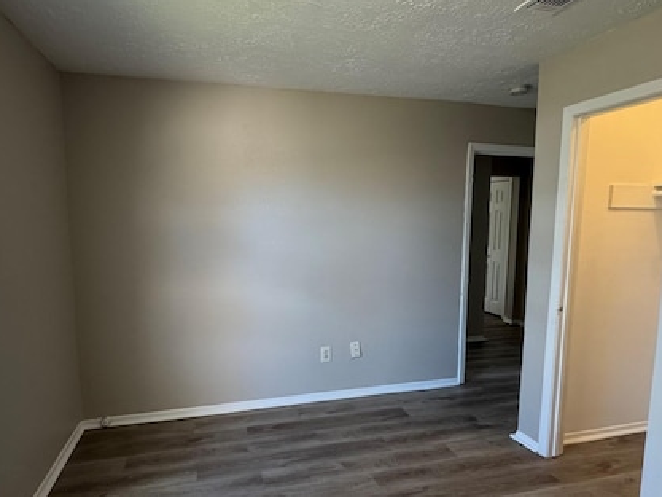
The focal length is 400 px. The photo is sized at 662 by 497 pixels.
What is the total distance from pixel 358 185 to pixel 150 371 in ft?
6.77

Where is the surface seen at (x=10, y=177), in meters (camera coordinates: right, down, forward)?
(-1.47, -0.32, 1.77)

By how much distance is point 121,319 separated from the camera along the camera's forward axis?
8.88 feet

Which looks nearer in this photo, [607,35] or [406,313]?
[607,35]

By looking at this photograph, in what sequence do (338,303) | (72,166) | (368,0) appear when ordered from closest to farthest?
(368,0)
(72,166)
(338,303)

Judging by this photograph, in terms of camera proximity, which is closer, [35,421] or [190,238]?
[35,421]

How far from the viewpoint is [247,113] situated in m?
2.84

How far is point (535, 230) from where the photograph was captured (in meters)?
2.55

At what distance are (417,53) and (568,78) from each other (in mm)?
840

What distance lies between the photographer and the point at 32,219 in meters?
1.99

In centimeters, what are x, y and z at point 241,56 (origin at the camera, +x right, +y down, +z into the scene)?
(-52, -108, 229)

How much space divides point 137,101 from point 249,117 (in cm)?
73

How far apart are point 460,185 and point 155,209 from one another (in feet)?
7.81

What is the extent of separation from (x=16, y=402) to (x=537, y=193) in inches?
118

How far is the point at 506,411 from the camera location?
3078 millimetres

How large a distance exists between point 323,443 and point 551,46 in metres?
2.67

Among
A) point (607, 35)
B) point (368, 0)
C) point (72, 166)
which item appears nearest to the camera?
point (368, 0)

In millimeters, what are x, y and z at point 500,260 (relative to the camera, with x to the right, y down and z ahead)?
(2451, 189, 6004)

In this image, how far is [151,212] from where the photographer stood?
271 centimetres

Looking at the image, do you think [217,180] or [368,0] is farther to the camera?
[217,180]

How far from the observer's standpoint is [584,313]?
2568 millimetres

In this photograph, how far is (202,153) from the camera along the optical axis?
277 cm

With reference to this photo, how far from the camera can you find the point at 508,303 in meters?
5.75
